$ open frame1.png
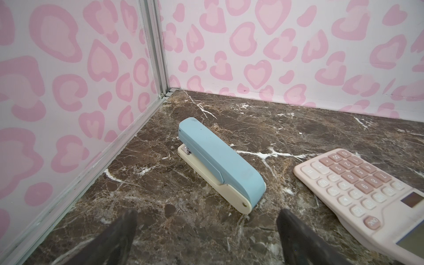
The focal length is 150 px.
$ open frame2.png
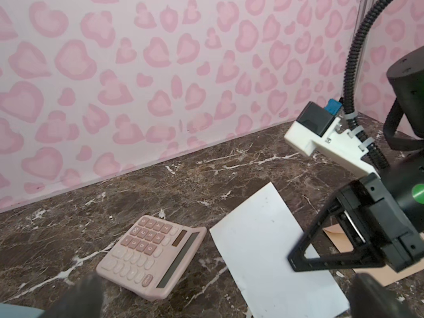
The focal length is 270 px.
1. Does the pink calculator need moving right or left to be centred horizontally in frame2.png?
right
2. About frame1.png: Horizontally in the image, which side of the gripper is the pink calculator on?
right
